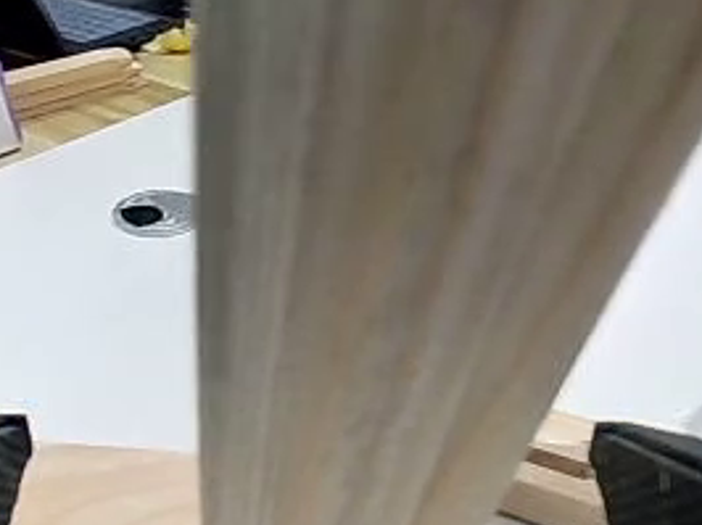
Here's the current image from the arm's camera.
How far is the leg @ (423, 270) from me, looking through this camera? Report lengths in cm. 7.8 cm
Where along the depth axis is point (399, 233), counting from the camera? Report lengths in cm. 7.5 cm
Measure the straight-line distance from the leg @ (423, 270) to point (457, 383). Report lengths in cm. 1.6 cm
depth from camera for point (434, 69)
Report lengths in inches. 2.7 in
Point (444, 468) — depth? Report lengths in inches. 3.8 in
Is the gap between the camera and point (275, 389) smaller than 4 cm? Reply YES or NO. NO
